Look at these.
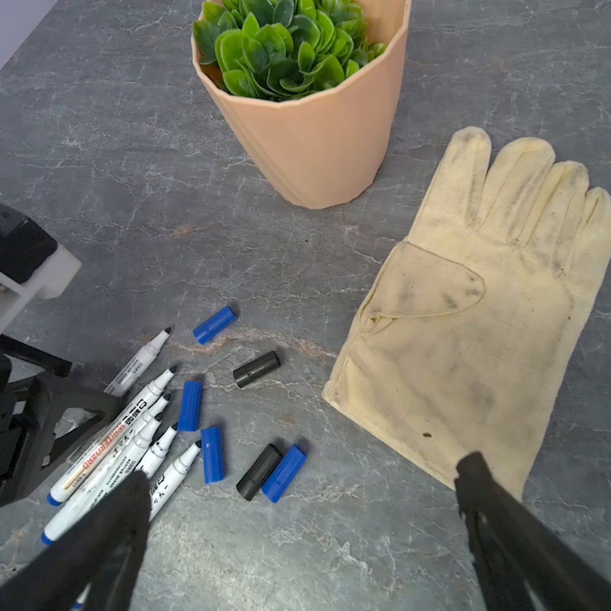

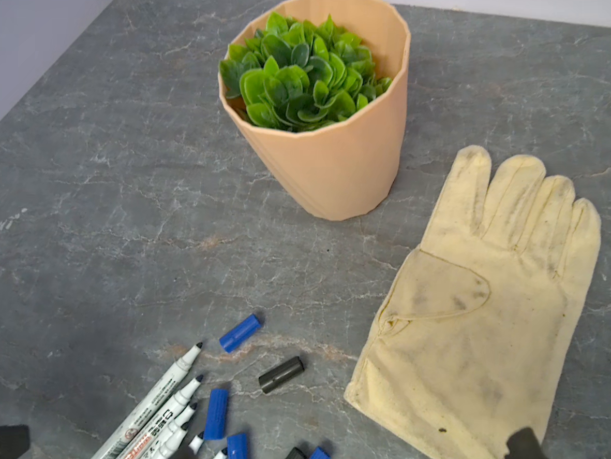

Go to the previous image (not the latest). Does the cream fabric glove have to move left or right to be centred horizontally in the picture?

left

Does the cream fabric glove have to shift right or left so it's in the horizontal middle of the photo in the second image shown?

left

